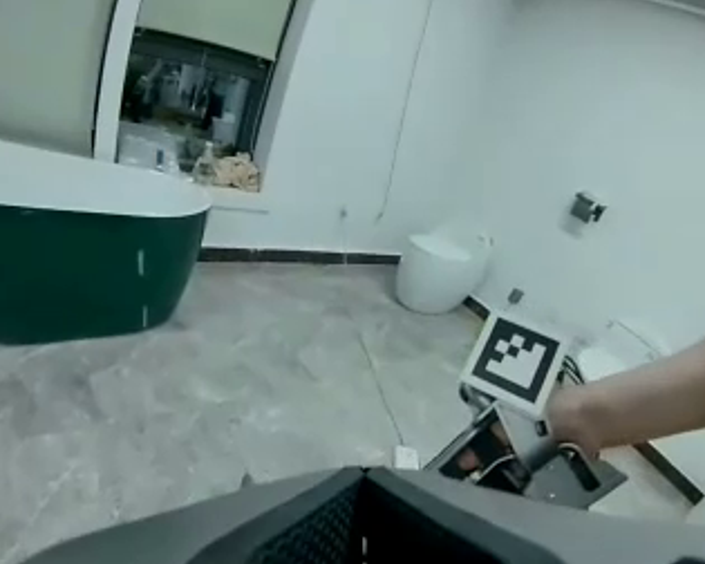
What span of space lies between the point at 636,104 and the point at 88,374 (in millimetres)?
3007

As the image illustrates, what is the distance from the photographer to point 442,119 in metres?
2.243

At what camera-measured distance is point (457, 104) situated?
2.239 meters

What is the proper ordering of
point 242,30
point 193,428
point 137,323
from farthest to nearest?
point 242,30 → point 137,323 → point 193,428

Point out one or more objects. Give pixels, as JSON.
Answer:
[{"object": "tub", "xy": [36, 238]}]

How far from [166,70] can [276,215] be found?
3.243 ft

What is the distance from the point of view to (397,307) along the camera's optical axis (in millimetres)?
2149

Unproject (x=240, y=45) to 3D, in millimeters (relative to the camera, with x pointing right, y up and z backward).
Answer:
(-575, 1231, -1534)

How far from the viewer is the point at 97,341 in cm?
109.7

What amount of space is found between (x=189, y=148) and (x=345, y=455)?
170.5cm

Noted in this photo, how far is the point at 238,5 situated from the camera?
1.410 metres

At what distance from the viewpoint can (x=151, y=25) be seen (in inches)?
49.50

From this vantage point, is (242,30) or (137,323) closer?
(137,323)

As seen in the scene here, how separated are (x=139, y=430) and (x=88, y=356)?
0.387 m

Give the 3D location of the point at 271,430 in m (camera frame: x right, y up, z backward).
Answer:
(-0.271, -0.495, -1.050)

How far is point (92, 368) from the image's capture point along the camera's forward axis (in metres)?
0.992

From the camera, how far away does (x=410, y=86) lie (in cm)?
199.2

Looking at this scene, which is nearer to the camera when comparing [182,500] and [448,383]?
[182,500]
